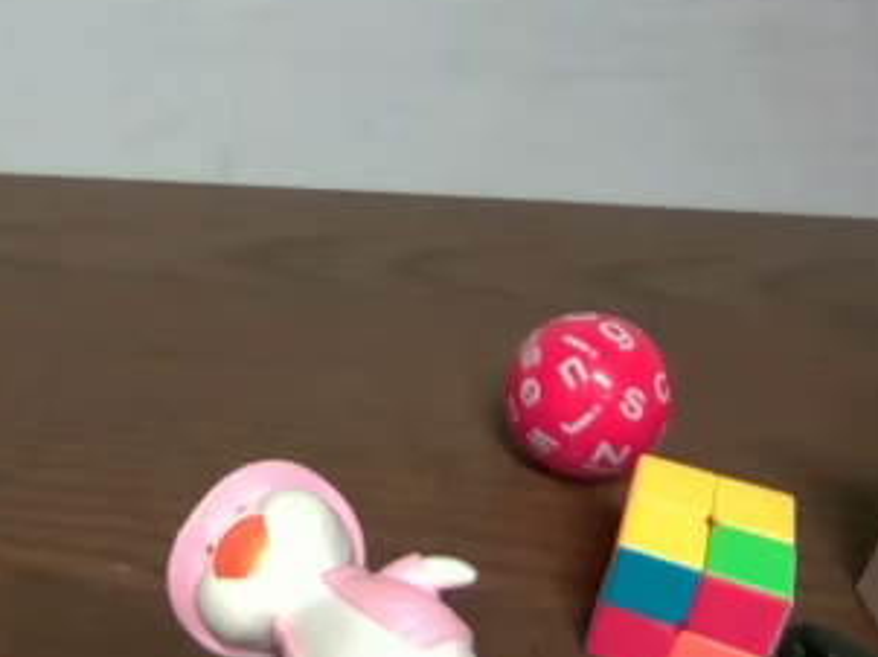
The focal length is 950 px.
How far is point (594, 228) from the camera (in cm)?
58.0
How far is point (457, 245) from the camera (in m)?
0.552
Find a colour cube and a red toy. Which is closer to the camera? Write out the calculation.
Colour cube: pixel (690, 614), depth ≈ 27.8 cm
Red toy: pixel (588, 388), depth ≈ 34.5 cm
Compare the depths: 27.8 < 34.5
Closer: colour cube
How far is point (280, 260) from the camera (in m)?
0.528
